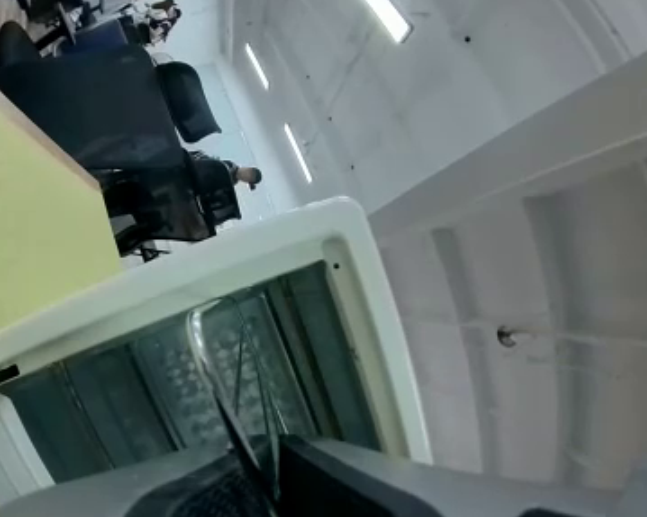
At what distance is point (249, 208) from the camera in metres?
5.595

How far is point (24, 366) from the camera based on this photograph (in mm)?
88

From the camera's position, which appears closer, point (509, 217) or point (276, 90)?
point (509, 217)

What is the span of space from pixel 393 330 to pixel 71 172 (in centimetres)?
55.6

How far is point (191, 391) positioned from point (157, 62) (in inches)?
49.34

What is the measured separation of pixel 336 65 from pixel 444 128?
7.259 feet

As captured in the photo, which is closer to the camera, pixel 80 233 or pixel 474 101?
pixel 80 233

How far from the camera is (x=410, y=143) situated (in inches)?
140.95

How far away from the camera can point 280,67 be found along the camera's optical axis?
16.493ft

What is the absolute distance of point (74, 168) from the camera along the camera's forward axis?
373 millimetres

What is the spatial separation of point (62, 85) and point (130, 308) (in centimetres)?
104.3

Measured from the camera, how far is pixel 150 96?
0.822 metres

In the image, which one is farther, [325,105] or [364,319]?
[325,105]

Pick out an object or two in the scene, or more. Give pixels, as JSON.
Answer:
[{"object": "rack wire", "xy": [226, 375]}]

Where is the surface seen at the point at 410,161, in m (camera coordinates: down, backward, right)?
(-1.318, -3.682, 1.178)

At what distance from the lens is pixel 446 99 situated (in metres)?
2.905

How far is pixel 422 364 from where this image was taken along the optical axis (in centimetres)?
442.2

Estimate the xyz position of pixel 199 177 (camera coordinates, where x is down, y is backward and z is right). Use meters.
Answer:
(-0.401, -1.196, -0.571)
